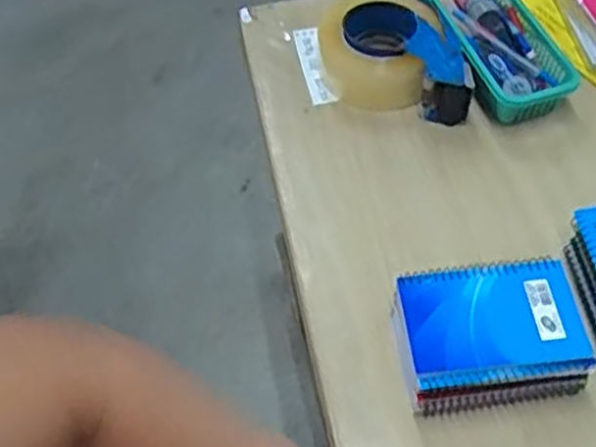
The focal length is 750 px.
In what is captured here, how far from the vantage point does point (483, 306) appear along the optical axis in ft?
1.88

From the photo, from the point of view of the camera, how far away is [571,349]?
1.808 feet

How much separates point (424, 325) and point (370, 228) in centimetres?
14.3

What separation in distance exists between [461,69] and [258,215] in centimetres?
118.1

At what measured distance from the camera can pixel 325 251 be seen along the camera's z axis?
668 millimetres

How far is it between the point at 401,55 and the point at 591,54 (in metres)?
0.22

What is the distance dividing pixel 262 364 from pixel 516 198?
3.022ft

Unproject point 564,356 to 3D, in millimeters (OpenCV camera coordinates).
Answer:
(194, 96, 548)

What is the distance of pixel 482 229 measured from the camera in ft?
2.26

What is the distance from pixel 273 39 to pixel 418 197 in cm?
29.7

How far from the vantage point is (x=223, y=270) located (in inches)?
70.78

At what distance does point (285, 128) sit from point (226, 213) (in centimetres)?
117.7

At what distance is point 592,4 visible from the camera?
2.642 feet

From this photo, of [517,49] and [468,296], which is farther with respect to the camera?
[517,49]

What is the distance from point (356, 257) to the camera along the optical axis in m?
0.67

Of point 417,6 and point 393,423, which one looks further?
point 417,6

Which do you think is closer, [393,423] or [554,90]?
[393,423]

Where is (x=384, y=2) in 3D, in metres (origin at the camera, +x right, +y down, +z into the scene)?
(0.093, -0.237, 0.788)

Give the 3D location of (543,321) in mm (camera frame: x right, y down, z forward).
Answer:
(185, 73, 565)

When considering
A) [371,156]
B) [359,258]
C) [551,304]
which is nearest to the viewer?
[551,304]

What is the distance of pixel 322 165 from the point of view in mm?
740

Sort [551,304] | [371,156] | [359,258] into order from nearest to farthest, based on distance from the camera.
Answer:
1. [551,304]
2. [359,258]
3. [371,156]

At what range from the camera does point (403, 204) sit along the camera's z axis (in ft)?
2.29
